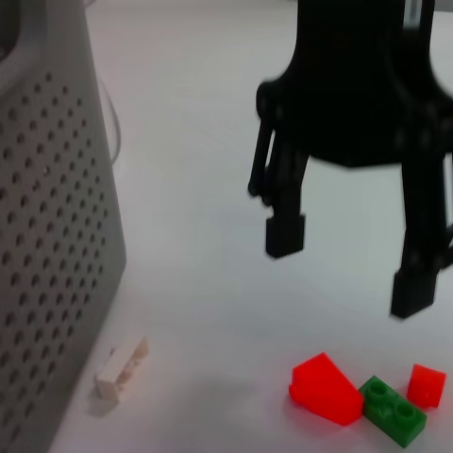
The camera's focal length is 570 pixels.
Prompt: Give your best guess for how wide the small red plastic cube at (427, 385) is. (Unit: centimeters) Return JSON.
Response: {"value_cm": 1.5}

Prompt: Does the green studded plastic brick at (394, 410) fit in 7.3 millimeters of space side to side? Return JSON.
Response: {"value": false}

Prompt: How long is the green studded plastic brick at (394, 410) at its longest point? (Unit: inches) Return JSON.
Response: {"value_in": 1.3}

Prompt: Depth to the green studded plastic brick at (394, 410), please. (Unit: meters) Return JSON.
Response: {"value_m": 0.262}

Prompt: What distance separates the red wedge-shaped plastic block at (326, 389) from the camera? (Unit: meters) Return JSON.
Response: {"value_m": 0.267}

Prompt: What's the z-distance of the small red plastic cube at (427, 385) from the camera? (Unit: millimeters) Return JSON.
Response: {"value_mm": 273}

